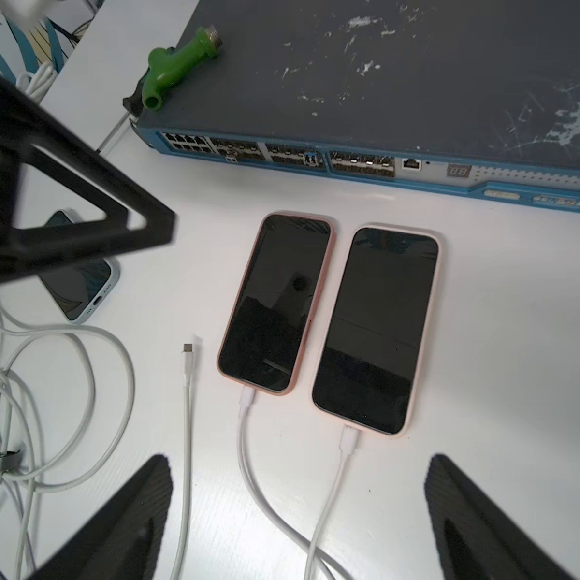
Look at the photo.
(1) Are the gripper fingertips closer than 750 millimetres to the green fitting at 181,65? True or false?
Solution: true
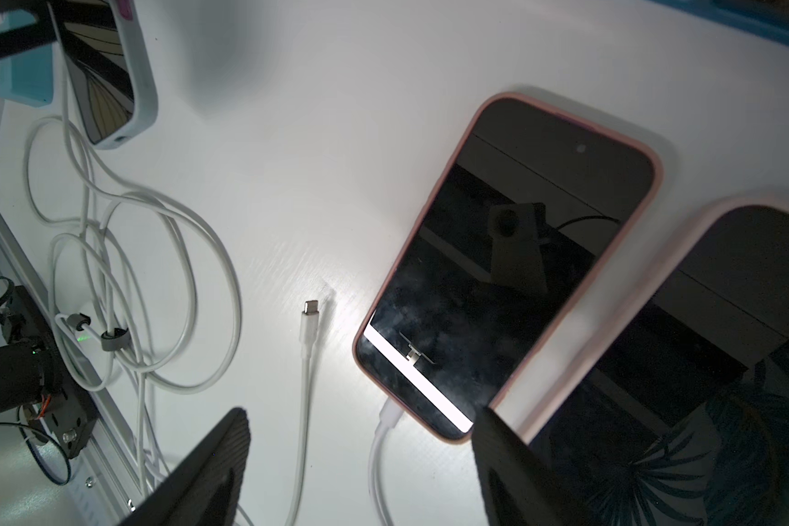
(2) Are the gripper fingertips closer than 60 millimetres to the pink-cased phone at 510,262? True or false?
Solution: false
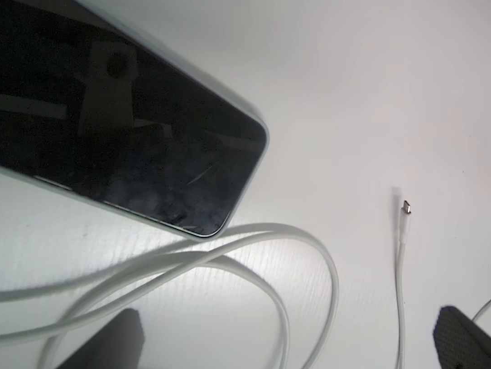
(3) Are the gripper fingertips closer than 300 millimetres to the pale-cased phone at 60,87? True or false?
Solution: true
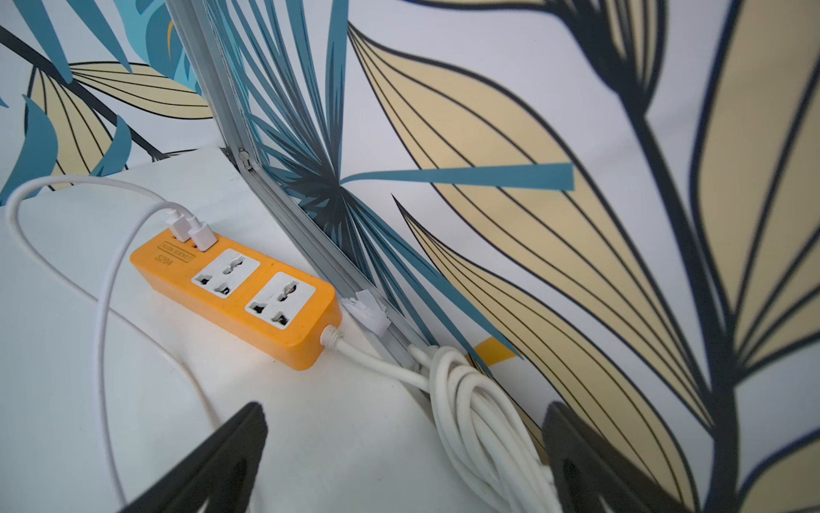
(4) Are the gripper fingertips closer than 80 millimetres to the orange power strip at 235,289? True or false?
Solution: false
